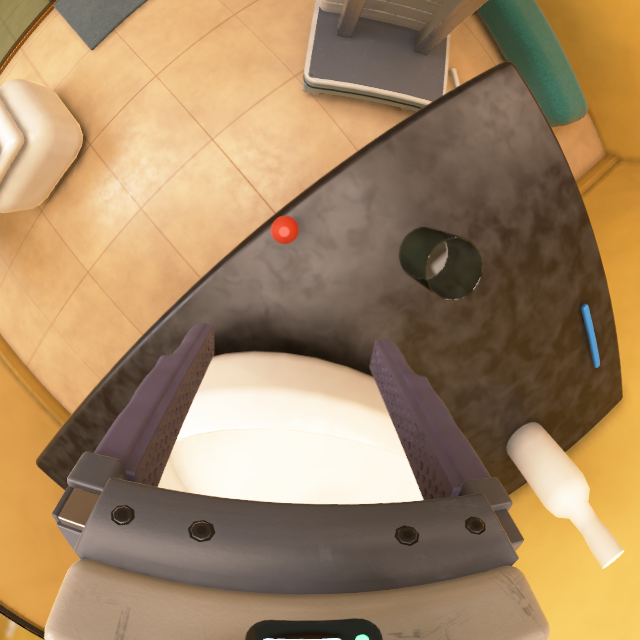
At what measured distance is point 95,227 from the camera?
4.302ft

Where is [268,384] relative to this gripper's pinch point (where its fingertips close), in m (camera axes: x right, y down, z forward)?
(-0.040, 0.053, 0.172)

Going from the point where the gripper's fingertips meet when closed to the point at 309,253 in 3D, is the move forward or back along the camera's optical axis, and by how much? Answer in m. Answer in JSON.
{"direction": "forward", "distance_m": 0.248}

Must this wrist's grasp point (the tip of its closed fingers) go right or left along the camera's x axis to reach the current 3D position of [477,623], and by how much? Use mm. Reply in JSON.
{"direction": "right", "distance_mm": 38}

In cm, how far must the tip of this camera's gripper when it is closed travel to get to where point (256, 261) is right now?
27.0

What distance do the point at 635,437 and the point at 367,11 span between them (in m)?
1.554

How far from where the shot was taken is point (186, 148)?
4.051ft

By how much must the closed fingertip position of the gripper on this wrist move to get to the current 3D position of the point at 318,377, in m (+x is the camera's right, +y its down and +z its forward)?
(0.011, 0.050, 0.198)

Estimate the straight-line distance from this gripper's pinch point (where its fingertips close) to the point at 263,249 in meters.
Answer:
0.269

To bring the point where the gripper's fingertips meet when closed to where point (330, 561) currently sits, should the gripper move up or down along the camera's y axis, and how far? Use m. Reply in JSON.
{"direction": "down", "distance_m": 0.026}

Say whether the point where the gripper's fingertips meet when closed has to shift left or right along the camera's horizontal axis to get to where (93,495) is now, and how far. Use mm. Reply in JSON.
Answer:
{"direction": "left", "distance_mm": 37}

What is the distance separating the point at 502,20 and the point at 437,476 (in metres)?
1.813

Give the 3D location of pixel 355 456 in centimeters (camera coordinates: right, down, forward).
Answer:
(6.0, 22.9, 52.6)

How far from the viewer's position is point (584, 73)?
1.030 m

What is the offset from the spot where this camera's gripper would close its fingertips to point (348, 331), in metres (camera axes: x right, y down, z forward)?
(0.052, 0.002, 0.290)

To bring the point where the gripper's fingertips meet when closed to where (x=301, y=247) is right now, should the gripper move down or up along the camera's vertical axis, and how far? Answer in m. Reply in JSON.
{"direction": "up", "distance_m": 0.105}

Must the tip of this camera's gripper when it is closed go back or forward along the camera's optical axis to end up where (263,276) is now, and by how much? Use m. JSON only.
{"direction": "forward", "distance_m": 0.254}

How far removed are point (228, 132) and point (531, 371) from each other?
54.28 inches

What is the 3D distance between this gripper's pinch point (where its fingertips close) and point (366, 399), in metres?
0.220

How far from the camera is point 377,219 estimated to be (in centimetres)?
40.5
